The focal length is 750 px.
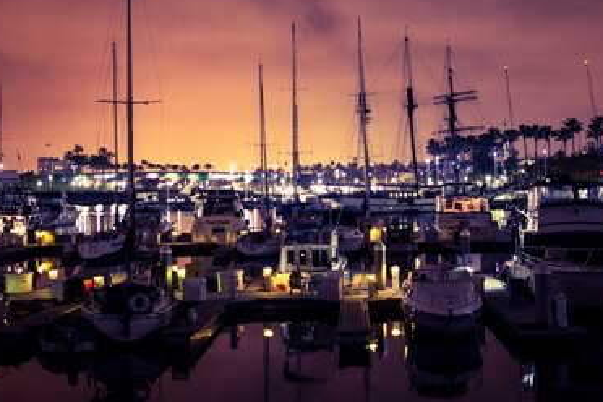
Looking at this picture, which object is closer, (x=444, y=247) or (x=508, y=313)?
(x=508, y=313)

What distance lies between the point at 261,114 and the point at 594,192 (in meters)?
34.3

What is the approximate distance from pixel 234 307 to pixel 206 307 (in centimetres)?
154

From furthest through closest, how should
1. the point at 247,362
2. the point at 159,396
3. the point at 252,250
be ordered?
the point at 252,250 → the point at 247,362 → the point at 159,396

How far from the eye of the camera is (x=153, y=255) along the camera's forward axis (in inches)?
2202

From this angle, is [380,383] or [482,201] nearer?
[380,383]

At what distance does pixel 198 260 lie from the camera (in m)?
58.8

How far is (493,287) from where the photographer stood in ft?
117

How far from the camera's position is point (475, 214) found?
67.2 m

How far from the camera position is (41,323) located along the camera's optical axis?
29747 millimetres

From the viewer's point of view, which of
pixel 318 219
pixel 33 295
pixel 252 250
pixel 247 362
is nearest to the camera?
pixel 247 362

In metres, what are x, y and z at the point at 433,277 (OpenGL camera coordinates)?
(5.05, -2.93, -28.93)

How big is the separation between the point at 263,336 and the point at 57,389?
10079mm

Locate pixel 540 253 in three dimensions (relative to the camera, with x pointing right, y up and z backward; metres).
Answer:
(12.33, -2.70, -39.09)

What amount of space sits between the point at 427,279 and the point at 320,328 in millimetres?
6182

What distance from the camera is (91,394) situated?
77.8 ft

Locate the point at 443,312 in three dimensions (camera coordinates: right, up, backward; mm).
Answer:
(5295, -4139, -28362)

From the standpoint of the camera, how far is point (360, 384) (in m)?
24.6

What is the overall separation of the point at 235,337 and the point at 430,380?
9.76 meters

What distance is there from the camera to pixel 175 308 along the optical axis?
28.8 meters

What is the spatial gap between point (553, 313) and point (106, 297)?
54.3 ft

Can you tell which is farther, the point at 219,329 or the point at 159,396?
the point at 219,329

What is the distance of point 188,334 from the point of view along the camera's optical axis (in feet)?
89.9
